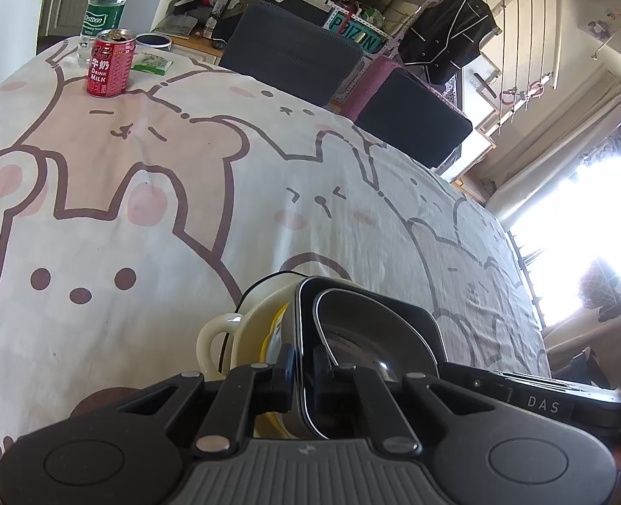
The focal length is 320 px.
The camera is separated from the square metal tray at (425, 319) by 22 cm.
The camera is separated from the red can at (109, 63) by 31 cm.
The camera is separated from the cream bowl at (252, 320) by 21 cm.
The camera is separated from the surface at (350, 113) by 190 cm.
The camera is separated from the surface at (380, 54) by 175 cm.
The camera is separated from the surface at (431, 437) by 6 cm.
